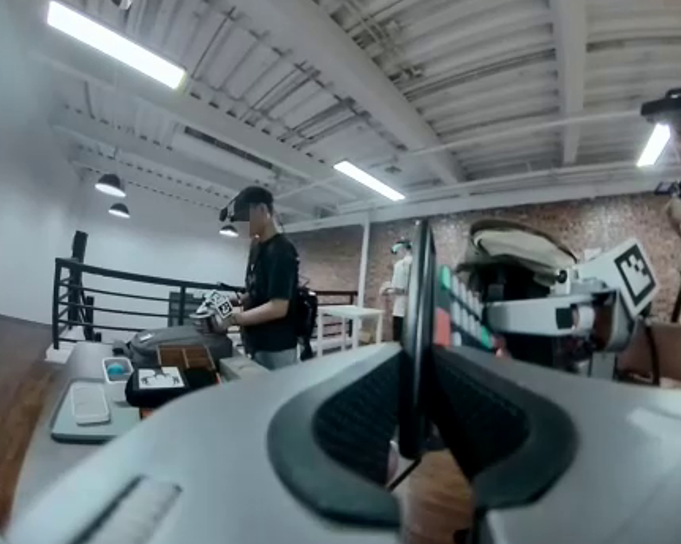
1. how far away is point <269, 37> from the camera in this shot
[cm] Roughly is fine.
about 143 cm
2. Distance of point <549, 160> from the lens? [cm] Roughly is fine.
about 228 cm
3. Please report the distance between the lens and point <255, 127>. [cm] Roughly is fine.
about 282 cm
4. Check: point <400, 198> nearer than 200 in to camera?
yep
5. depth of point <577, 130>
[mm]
about 1291 mm
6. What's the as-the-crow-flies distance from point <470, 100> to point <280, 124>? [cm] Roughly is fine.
about 229 cm
